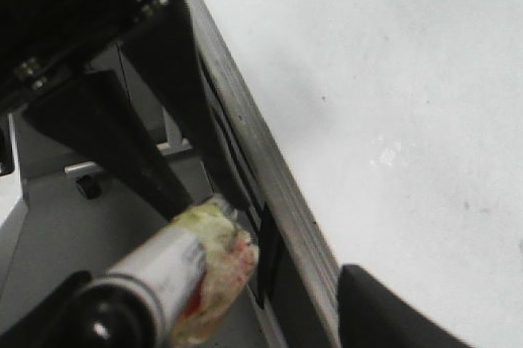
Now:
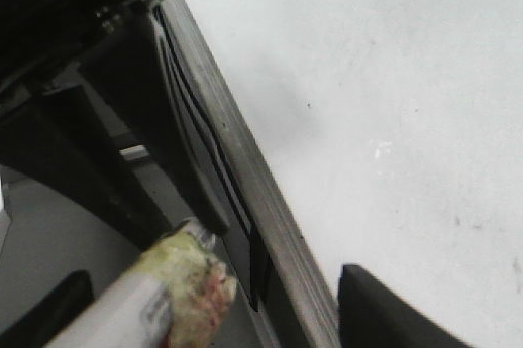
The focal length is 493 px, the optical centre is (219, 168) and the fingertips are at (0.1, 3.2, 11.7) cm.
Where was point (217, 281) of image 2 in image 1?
[243, 243]
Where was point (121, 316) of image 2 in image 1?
[167, 255]
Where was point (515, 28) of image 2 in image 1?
out of view
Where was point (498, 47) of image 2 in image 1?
[507, 41]
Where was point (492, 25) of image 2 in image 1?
[501, 21]
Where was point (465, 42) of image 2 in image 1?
[476, 37]
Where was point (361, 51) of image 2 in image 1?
[376, 47]
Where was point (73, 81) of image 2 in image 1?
[107, 65]
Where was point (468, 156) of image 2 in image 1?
[478, 144]
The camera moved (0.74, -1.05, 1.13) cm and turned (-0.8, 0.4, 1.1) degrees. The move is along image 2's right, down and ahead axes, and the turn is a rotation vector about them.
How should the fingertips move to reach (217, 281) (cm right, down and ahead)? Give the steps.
In image 1: (243, 243)
Lens distortion: small
Corrected for the turn = (243, 243) rotated by (0.8, -0.4, -1.1) degrees = (241, 236)
Parallax in y = 236 - 281 = -45 px
Pixels from centre = 236 - 168 = 68 px
Depth = (focal length * move down - pixels from centre * move ahead) / parallax = (493 * (-1.05) - 68 * 1.13) / (-45) = (-517.65 - 76.84) / (-45) = -594.49 / (-45) = 13.2 cm
Right of the camera = (x - centre x) * depth / focal length = (217 - 219) * 13.2 / 493 = -0.1 cm
Down from the camera = (y - centre y) * depth / focal length = (281 - 168) * 13.2 / 493 = 3.0 cm
Offset = (right, down, depth) - fingertips = (-0.1, 3.0, 13.2) - (0.1, 3.2, 11.7) = (-0.2, -0.2, 1.5) cm
Between the fingers? maybe
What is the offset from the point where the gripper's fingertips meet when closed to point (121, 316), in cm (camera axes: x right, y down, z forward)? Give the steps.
In image 1: (167, 255)
Lens distortion: small
Corrected for the turn = (167, 255) rotated by (0.8, -0.4, -1.1) degrees = (165, 249)
Parallax in y = 249 - 316 = -67 px
Pixels from centre = 249 - 168 = 81 px
Depth = (focal length * move down - pixels from centre * move ahead) / parallax = (493 * (-1.05) - 81 * 1.13) / (-67) = (-517.65 - 91.53) / (-67) = -609.18 / (-67) = 9.1 cm
Right of the camera = (x - centre x) * depth / focal length = (121 - 219) * 9.1 / 493 = -1.8 cm
Down from the camera = (y - centre y) * depth / focal length = (316 - 168) * 9.1 / 493 = 2.7 cm
Offset = (right, down, depth) - fingertips = (-1.8, 2.7, 9.1) - (0.1, 3.2, 11.7) = (-1.9, -0.5, -2.6) cm
Between the fingers? maybe
